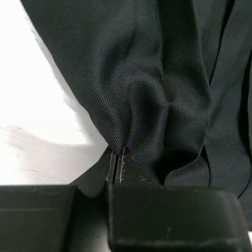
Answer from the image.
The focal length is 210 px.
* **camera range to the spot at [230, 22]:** 0.150 meters.
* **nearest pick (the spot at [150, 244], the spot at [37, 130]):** The spot at [150, 244].
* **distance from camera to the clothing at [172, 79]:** 0.151 meters.
